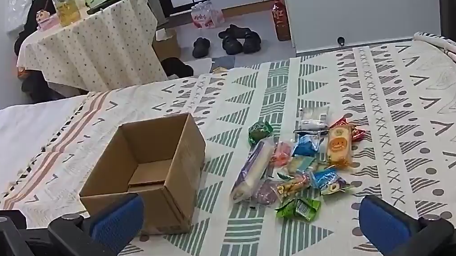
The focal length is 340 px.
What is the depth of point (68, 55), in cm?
104.3
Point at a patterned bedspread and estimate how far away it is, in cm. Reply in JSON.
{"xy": [444, 149], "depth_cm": 46.6}
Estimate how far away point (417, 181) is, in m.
0.432
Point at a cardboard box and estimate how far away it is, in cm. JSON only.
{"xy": [155, 159], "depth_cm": 62.6}
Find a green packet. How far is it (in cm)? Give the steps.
Position in the image: (297, 207)
Endpoints: (280, 206), (318, 211)
Apparent span = sqrt((318 - 280)^2 + (211 - 206)^2) = 38 px
True span ≈ 5.2 cm
Depth = focal length * true span / apparent span = 340 * 5.2 / 38 = 46.5 cm
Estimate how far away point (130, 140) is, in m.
0.609
